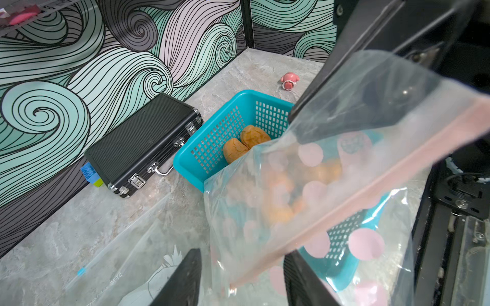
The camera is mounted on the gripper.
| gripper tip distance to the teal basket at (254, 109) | 40.6 centimeters |
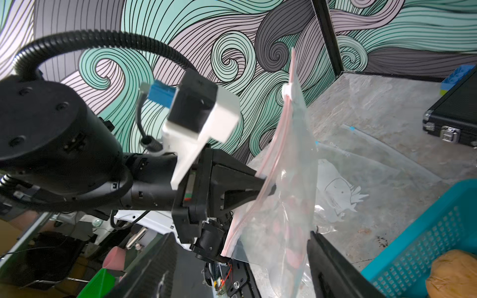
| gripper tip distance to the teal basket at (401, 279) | 33.8 centimeters |
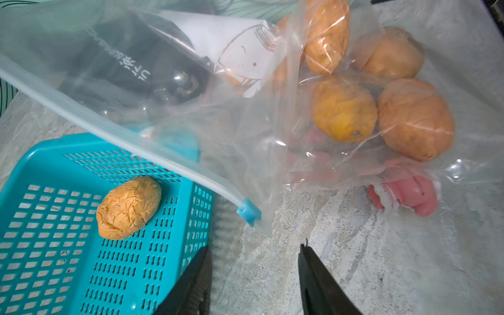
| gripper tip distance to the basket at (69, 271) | 33.2 centimeters |
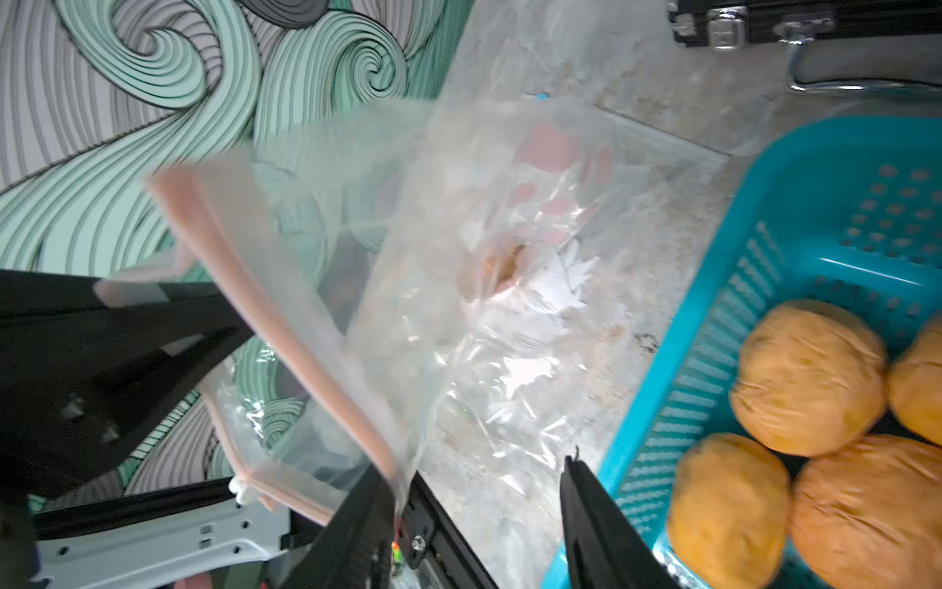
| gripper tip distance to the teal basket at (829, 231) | 28.1 centimeters |
